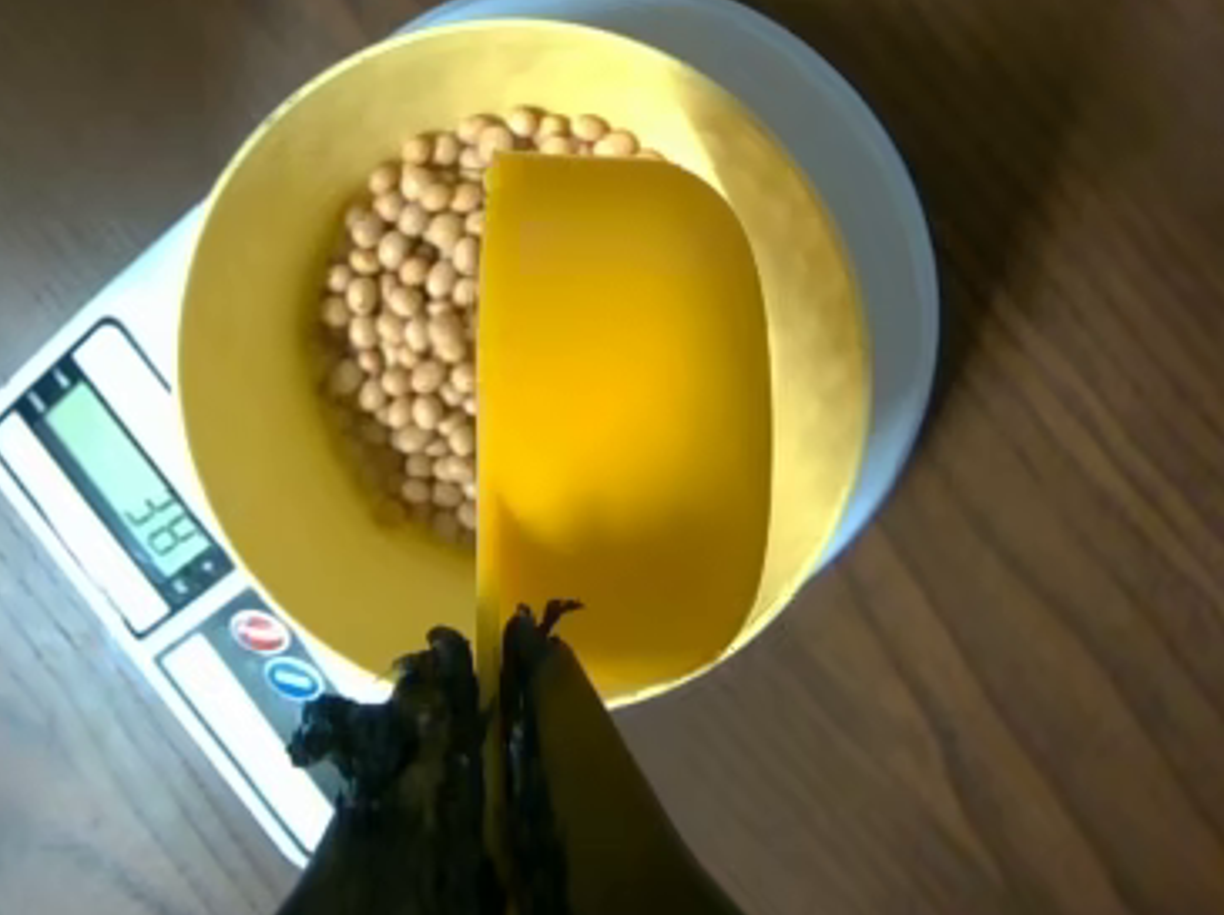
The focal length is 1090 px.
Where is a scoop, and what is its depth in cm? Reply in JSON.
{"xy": [625, 343], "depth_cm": 11.8}
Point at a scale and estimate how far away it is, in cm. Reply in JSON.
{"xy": [82, 454], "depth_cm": 27.3}
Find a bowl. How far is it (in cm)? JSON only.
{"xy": [357, 574], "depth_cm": 21.2}
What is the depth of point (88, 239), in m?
0.284
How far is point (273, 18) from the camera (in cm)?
26.7
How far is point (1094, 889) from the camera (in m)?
0.258
